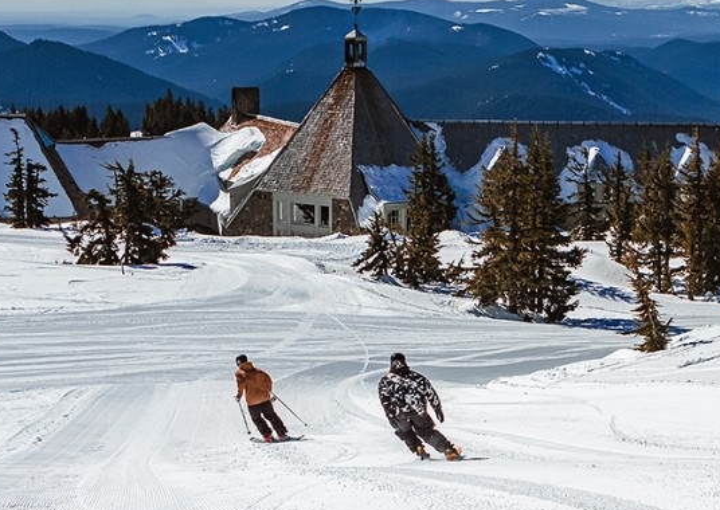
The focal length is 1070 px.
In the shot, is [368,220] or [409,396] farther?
[368,220]

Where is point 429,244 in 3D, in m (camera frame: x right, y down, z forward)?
(2.47, -0.36, 37.95)

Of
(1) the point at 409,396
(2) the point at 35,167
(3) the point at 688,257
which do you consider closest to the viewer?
(1) the point at 409,396

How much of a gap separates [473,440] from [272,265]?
78.4 feet

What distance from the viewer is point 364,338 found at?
2671 cm

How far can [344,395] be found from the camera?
20.0m

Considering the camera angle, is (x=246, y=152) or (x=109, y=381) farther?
(x=246, y=152)

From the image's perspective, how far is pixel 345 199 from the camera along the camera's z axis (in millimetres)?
53031

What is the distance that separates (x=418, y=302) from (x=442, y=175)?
22443 millimetres

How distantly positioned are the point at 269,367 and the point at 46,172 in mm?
42918

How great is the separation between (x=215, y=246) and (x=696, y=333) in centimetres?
2708

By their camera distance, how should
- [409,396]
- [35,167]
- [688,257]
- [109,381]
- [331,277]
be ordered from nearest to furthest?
[409,396] < [109,381] < [331,277] < [688,257] < [35,167]

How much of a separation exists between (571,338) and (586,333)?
74.8 inches

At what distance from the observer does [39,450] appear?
14618mm

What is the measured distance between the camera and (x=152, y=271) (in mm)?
35465

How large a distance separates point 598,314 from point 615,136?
3091 cm

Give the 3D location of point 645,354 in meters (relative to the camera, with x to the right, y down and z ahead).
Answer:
(5.50, 1.93, 20.36)

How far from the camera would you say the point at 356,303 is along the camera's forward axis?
31631 mm

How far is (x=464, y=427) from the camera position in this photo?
15455 mm

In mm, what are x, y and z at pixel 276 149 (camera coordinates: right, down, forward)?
(-5046, -6365, 64750)

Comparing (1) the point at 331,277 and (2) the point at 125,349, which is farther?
(1) the point at 331,277

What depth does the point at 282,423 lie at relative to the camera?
15661mm

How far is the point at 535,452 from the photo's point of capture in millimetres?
12470
